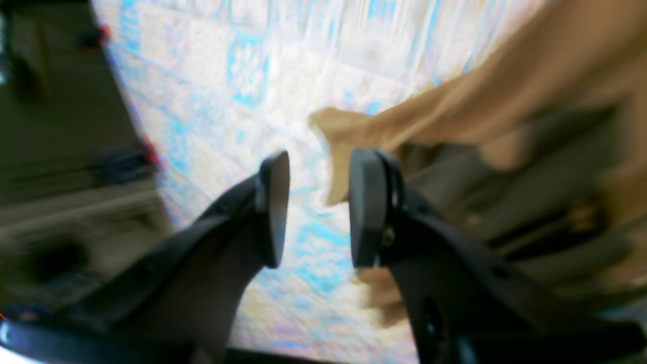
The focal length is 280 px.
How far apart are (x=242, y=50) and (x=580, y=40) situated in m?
0.333

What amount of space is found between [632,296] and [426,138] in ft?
0.549

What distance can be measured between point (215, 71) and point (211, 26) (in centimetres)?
5.8

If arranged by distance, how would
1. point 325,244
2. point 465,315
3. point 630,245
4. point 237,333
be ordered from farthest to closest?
point 237,333 → point 325,244 → point 630,245 → point 465,315

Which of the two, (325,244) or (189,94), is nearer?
(325,244)

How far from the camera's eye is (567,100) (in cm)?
17.0

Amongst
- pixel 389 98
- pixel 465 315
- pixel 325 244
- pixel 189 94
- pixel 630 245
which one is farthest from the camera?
pixel 189 94

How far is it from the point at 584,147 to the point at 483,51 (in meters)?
0.093

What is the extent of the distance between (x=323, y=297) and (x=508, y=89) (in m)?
0.318

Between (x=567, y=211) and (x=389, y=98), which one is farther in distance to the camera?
(x=389, y=98)

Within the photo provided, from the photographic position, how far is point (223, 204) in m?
0.089

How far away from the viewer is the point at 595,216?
0.173 metres

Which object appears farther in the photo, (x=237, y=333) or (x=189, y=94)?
(x=237, y=333)

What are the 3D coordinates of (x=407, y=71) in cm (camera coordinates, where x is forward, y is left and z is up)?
(23.6, -6.7, 9.8)

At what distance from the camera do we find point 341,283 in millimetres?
349

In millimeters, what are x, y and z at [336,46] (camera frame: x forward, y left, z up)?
(269, -8, 136)

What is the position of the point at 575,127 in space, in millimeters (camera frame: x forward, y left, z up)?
(170, -154, 36)

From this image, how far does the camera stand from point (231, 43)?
0.358 m

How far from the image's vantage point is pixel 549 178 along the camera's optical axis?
181mm

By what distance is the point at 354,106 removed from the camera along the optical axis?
276 mm

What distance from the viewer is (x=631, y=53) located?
148 millimetres

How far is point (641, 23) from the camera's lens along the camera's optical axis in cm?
14.1

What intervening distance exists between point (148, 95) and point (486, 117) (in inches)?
24.37
